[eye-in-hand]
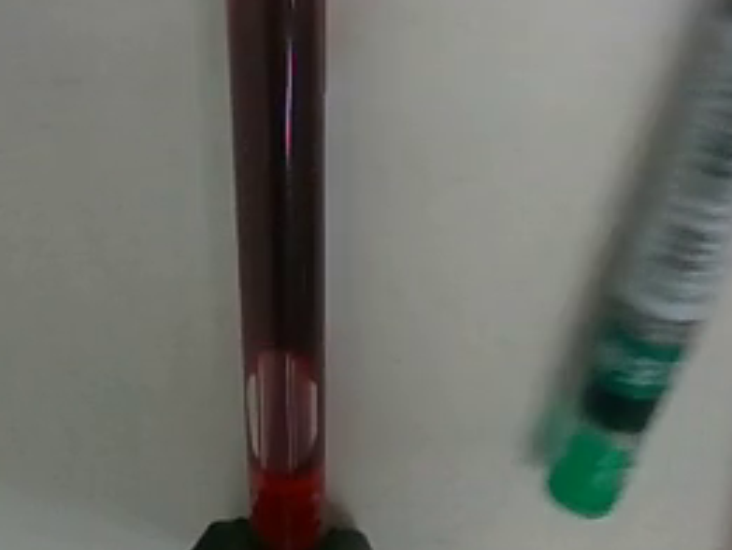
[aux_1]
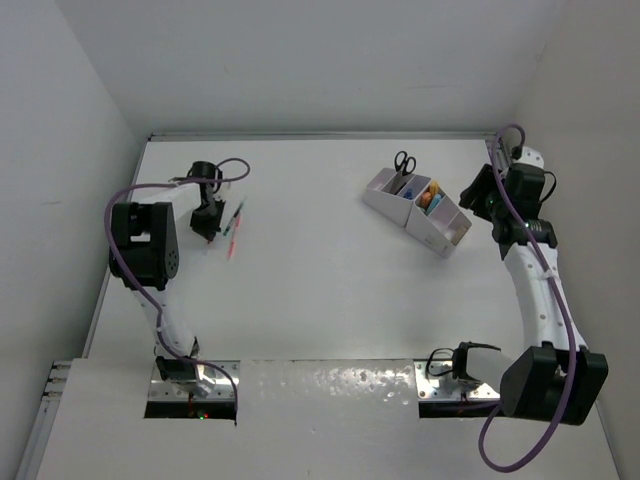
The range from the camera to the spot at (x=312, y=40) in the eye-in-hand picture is 11.1 cm.
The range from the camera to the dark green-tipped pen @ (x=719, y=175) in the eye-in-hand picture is 11.5 cm.
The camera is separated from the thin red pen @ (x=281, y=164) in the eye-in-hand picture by 11.5 cm.
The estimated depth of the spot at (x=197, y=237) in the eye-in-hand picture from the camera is 12.7 cm.
